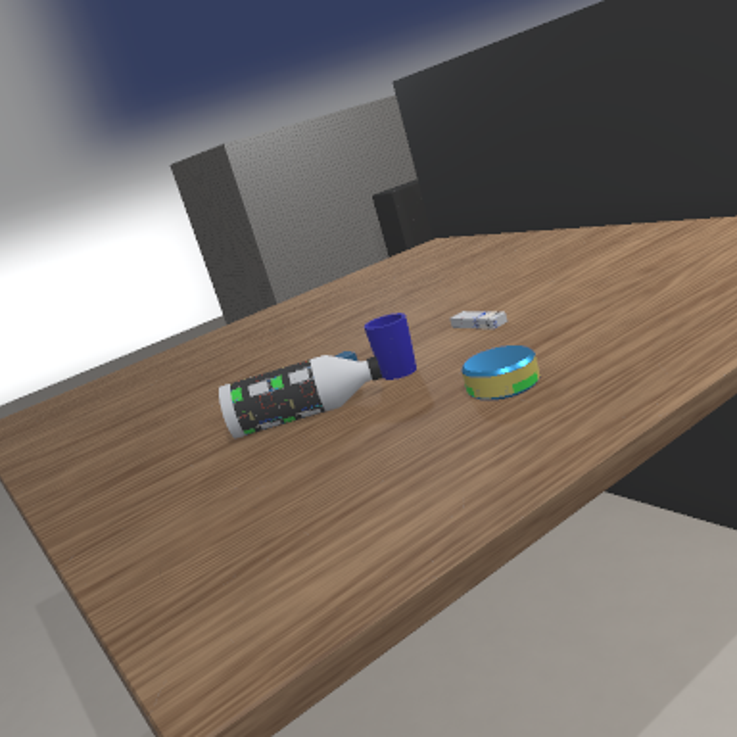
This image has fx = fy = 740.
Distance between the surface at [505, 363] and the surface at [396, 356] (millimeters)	192 millimetres
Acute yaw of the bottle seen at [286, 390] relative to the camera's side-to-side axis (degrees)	5 deg
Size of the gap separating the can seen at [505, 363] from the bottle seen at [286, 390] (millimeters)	112 millimetres
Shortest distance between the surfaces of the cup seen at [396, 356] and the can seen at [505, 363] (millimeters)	122 millimetres
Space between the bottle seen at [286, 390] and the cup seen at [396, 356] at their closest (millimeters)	25 millimetres
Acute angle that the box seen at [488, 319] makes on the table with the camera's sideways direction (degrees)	51 deg
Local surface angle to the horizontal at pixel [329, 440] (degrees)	0 deg
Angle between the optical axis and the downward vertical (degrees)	73 deg
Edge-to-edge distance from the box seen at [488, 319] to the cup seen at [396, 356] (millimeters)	135 millimetres
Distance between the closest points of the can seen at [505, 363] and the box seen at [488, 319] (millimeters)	185 millimetres
